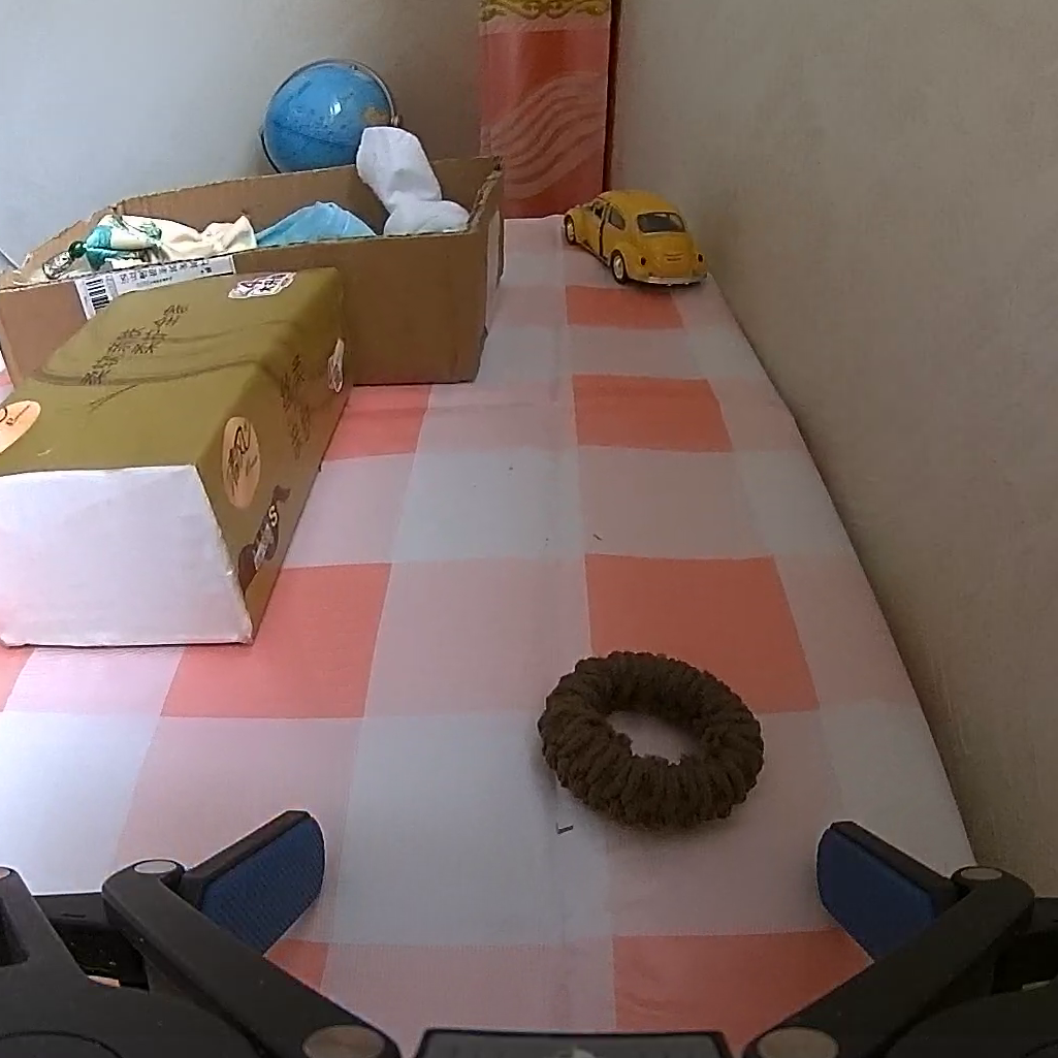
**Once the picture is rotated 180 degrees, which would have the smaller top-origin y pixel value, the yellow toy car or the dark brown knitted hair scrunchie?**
the dark brown knitted hair scrunchie

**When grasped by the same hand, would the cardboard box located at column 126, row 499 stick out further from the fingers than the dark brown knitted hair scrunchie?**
yes

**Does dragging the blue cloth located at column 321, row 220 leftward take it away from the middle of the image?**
yes

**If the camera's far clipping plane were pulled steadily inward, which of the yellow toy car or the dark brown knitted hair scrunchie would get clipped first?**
the yellow toy car

